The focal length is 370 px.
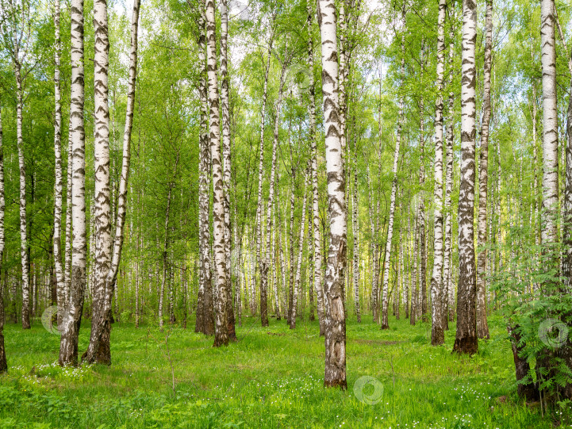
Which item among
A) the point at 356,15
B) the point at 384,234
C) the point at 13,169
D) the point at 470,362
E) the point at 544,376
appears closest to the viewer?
the point at 544,376

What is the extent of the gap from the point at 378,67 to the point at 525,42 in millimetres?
9868

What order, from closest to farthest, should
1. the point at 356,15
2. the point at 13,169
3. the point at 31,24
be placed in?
the point at 356,15 → the point at 31,24 → the point at 13,169

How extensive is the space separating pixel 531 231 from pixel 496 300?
3.29 feet

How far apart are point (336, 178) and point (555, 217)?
9.98ft

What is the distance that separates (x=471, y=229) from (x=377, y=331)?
9910 mm

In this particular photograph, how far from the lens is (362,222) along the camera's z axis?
133 feet

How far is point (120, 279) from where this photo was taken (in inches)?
1149

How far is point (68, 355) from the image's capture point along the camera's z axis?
23.9 feet

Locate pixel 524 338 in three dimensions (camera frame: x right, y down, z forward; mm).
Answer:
(2746, 1438, 4243)

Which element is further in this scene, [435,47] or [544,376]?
[435,47]

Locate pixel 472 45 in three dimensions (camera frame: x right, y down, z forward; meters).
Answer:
(4.39, -3.97, 8.65)

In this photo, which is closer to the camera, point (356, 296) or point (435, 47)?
point (435, 47)

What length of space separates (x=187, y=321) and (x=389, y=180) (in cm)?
1550

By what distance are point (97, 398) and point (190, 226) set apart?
15.3 m

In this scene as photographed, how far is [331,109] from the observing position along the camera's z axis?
6.26m

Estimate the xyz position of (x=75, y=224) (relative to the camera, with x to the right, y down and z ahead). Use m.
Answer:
(-4.30, 0.20, 7.53)

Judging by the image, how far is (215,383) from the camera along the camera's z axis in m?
6.60

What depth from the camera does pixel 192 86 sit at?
17.0 m

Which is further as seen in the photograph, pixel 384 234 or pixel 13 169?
pixel 384 234

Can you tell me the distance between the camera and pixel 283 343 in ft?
38.6

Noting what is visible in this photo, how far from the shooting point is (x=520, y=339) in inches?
168

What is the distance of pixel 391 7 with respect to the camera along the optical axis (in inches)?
651
